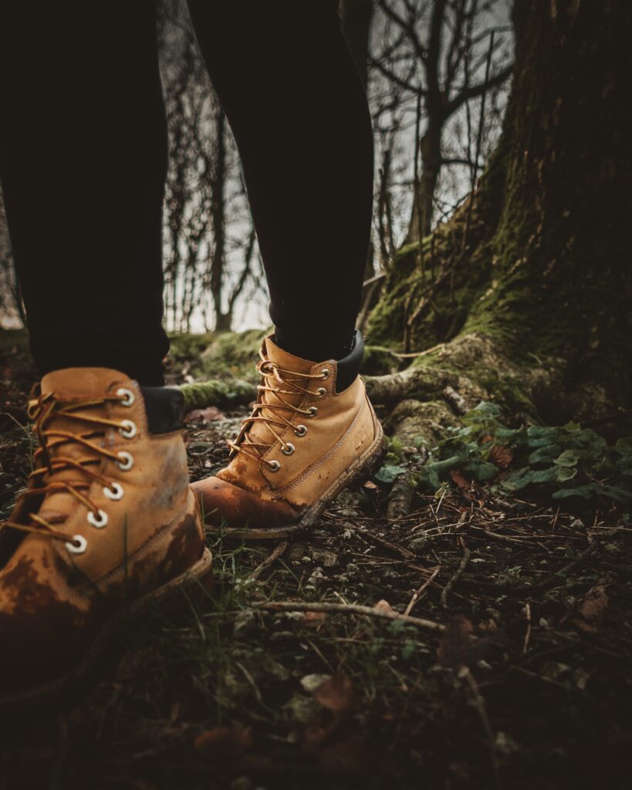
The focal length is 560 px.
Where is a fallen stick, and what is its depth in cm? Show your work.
Position in the image: (349, 612)
Edge pixels: (253, 603), (444, 626)
Apparent size = √((444 − 253)² + (626 − 603)²) = 192 px
Actual size ≈ 16.6 cm
Distance from the camera = focal length × actual size / apparent size = 560 × 16.6 / 192 = 48.4 cm
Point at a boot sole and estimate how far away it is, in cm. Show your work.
Position in the image: (324, 501)
Edge pixels: (229, 538), (386, 452)
Apparent size = √((386 − 229)² + (538 − 452)²) = 179 px
Actual size ≈ 20.9 cm
Distance from the camera = focal length × actual size / apparent size = 560 × 20.9 / 179 = 65.4 cm
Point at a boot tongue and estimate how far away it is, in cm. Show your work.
Position in the image: (71, 450)
Edge pixels: (55, 521), (89, 367)
Apparent size = √((89 − 55)² + (521 − 367)²) = 158 px
Actual size ≈ 12.8 cm
Distance from the camera = focal length × actual size / apparent size = 560 × 12.8 / 158 = 45.4 cm
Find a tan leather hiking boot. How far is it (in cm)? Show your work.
Position in the image: (294, 446)
Edge pixels: (232, 534), (362, 341)
Apparent size = √((362 − 232)² + (534 − 341)²) = 233 px
Actual size ≈ 26.0 cm
Distance from the camera = focal length × actual size / apparent size = 560 × 26.0 / 233 = 62.5 cm
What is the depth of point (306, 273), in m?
0.58
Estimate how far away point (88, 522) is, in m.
0.44
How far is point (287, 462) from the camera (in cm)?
61.5
